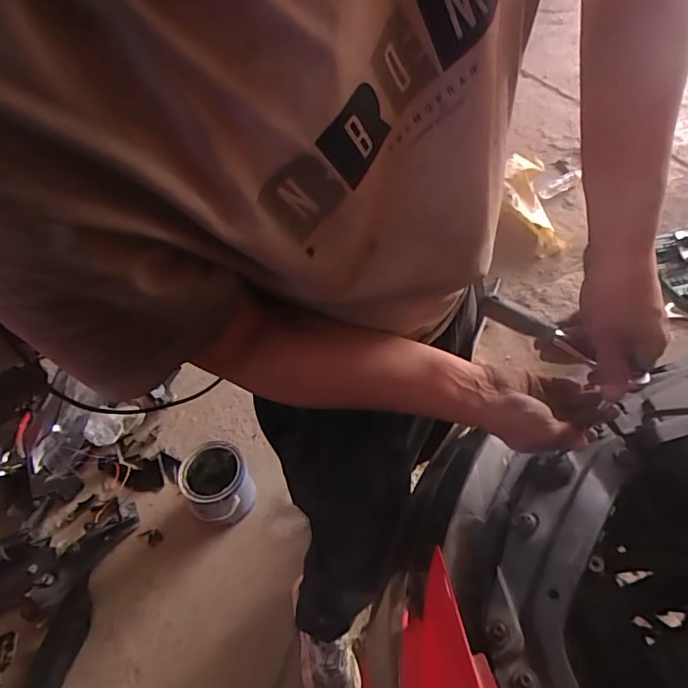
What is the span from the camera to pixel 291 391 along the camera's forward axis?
382 mm

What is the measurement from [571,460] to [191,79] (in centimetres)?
51.6

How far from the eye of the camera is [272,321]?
37.6 cm

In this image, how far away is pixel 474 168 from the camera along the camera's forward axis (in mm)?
332

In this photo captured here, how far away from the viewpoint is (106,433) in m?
1.331

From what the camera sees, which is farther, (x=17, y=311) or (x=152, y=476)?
(x=152, y=476)

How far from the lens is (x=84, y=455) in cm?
133.2

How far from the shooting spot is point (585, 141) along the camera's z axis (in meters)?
0.388

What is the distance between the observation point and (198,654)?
3.464ft

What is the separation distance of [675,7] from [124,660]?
4.430 ft

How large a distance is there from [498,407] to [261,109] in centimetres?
32.4

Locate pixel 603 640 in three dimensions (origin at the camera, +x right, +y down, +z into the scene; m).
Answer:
(0.327, 0.374, 0.613)

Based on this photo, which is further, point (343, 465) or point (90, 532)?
point (90, 532)

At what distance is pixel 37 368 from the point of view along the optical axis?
1472mm

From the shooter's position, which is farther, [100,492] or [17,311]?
[100,492]

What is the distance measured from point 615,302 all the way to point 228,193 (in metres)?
0.303

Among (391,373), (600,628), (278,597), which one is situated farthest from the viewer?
(278,597)

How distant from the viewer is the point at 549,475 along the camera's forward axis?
0.529 m

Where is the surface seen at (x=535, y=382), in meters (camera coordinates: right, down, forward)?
(0.195, 0.039, 0.496)

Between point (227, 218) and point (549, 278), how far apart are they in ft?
5.861

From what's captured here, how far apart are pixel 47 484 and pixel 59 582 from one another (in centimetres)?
27.1

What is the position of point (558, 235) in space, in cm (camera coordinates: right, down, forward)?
(85.2, -42.9, 193.4)

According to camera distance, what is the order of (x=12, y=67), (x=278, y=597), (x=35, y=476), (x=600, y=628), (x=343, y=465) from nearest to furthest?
(x=12, y=67)
(x=343, y=465)
(x=600, y=628)
(x=278, y=597)
(x=35, y=476)
